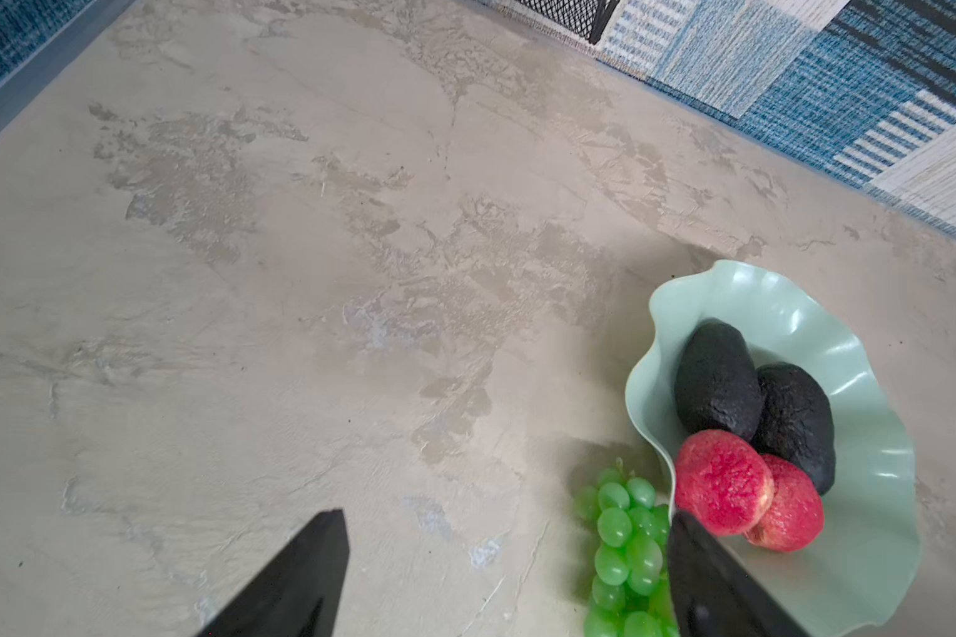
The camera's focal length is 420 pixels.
If you cut the photo in half but wanted to keep the dark avocado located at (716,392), which half would you throw away, right or left?
A. right
B. left
-> B
Counting pixel columns from the left edge, does the dark avocado come before the middle column?
A. yes
B. no
-> B
